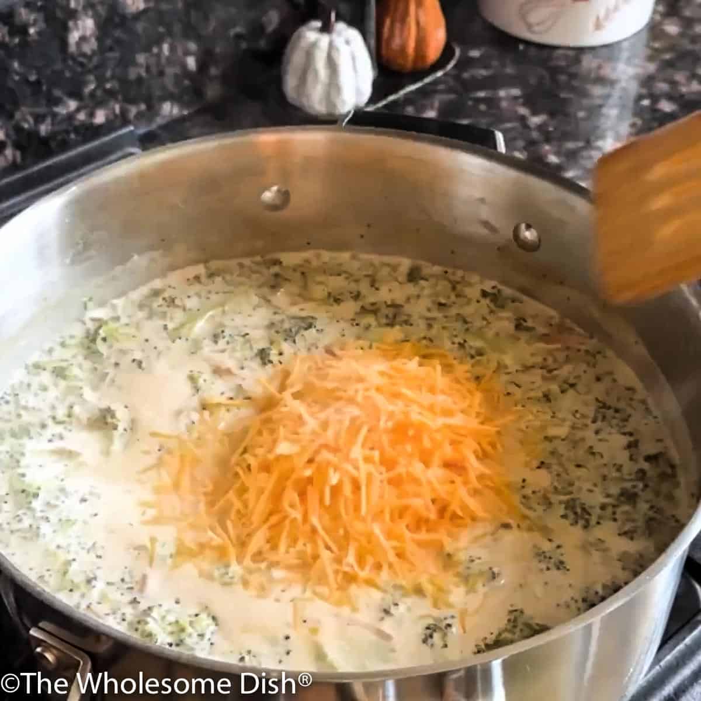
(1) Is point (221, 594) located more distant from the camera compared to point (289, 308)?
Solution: No
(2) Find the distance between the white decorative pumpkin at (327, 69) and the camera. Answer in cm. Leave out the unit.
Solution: 89.2
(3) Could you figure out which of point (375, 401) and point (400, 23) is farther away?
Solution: point (400, 23)
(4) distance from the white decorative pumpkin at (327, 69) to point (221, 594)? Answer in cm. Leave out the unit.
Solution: 33.6
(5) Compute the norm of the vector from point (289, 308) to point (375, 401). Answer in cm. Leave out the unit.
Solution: 14.0
